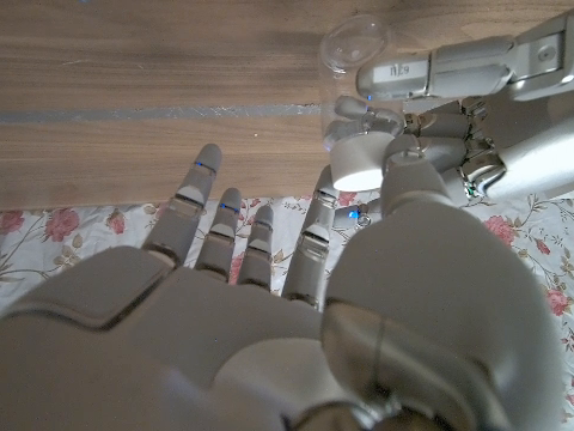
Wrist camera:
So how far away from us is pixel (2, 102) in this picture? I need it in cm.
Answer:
About 26.6 cm.
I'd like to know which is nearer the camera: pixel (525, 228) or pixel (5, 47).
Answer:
Pixel (5, 47), by the look of it.
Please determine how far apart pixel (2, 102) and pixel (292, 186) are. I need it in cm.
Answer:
~40.4 cm
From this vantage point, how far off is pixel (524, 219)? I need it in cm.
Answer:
The camera is 66.9 cm from pixel (524, 219).
